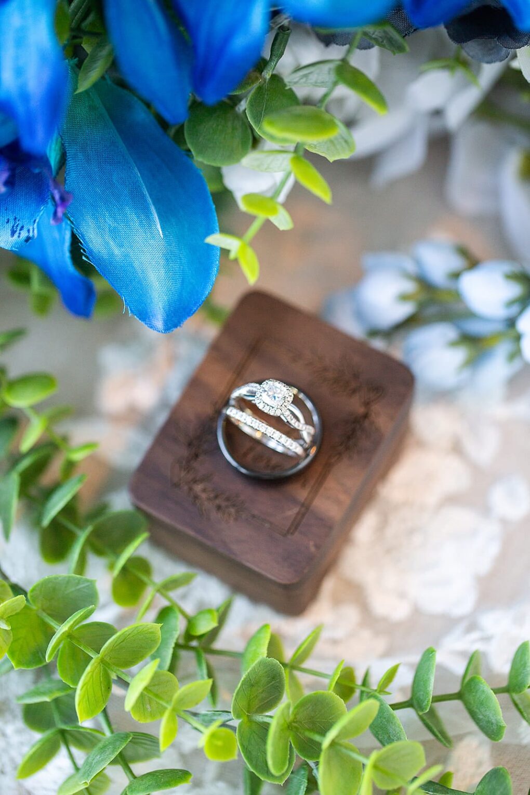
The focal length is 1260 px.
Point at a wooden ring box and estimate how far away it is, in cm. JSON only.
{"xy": [288, 508], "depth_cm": 28.1}
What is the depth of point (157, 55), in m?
0.208
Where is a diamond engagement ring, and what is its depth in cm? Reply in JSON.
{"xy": [268, 432], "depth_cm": 27.6}
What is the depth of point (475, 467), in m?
0.317
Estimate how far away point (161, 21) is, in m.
0.207
